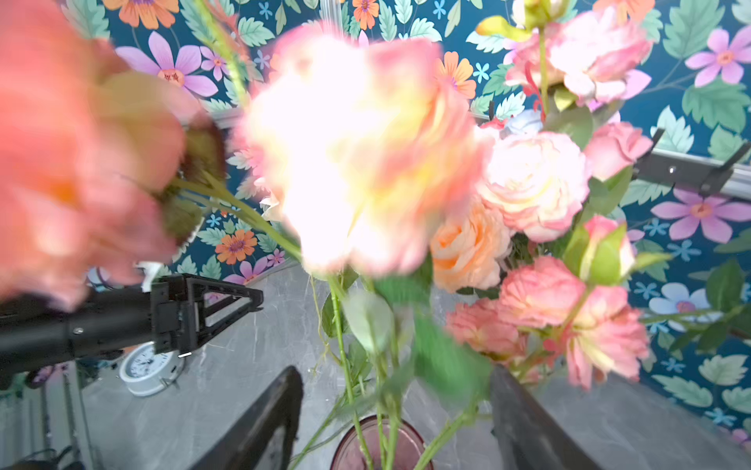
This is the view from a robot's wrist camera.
If the only one of the pink rose at (533, 185) and the vase left unmoved is the one nearest the lens, is the pink rose at (533, 185) left unmoved?

Yes.

Adding atmospheric haze in post, where far objects fade toward gray, which of the pink rose at (533, 185) or the vase would fade more toward gray?

The vase.

If the pink rose at (533, 185) were packed so it is in the same image column as the vase, would that mean pushing it left?

Yes.

To wedge a folded napkin into the gap between the vase and the pink rose at (533, 185), which side of the vase should it go against, from the camera's view: left or right?

Right.

If each object's y is its pixel distance from the top edge of the image, which is nearer zero, the pink rose at (533, 185) or the vase?

The pink rose.

